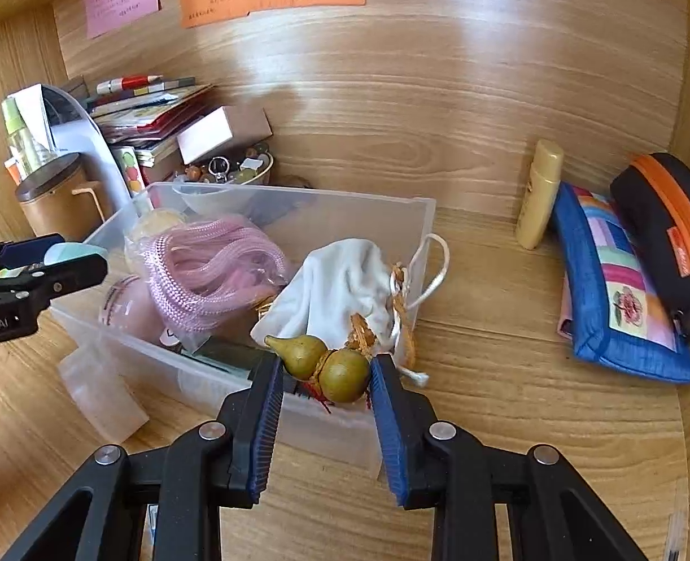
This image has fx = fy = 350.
<question>Is pixel (65, 473) nearer the camera than pixel (409, 491), or is it the reverse?</question>
<answer>pixel (409, 491)</answer>
<question>Give an estimate of the distance between pixel (56, 80) and pixel (409, 491). [millimeters]</question>
<answer>633 millimetres</answer>
<question>How far does pixel (56, 80) lie from the point of view of this shot? [millimeters]</question>
<answer>329 millimetres</answer>
<question>Estimate the distance between the camera and pixel (47, 418). [millimeters]</question>
<answer>183 millimetres</answer>
<question>What's the extra depth of pixel (199, 197) beyond pixel (493, 335)? [millimeters]</question>
<answer>40 millimetres</answer>
<question>How far is pixel (436, 446) away from pixel (47, 418)? [millimeters]</question>
<answer>287 millimetres</answer>
<question>For this image, is pixel (436, 446) less than 29 millimetres away from the camera?</question>
<answer>nope</answer>
<question>Report the point-to-point distance between pixel (493, 335) and pixel (199, 197). [millimeters]</question>
<answer>265 millimetres</answer>
